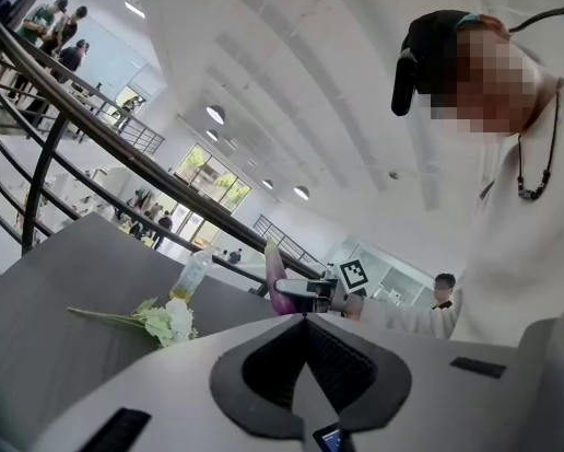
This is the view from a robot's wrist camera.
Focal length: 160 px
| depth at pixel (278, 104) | 3.50 m |
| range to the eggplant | 0.32 m |
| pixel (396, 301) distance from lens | 3.82 m |
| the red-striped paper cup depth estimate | not in this picture |
